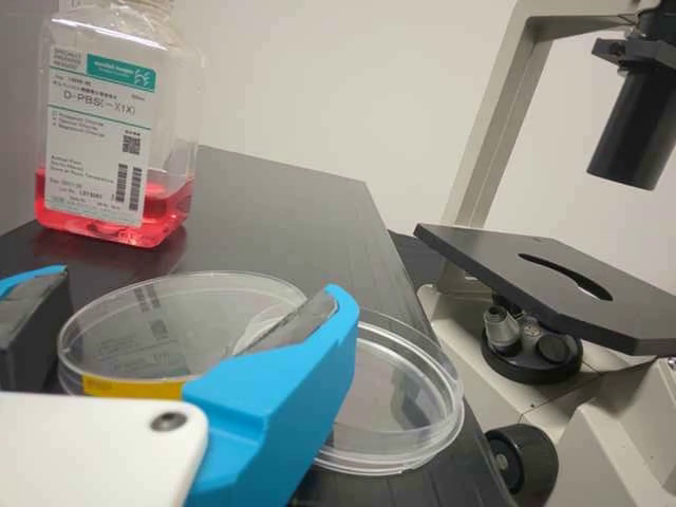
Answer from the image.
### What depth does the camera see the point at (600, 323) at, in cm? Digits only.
27.4

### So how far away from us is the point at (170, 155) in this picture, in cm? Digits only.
26.9

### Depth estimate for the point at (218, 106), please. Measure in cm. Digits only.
100.1

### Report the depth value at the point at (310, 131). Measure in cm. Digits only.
101.6

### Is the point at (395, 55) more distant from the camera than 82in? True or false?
false

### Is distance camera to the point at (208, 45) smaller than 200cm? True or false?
true

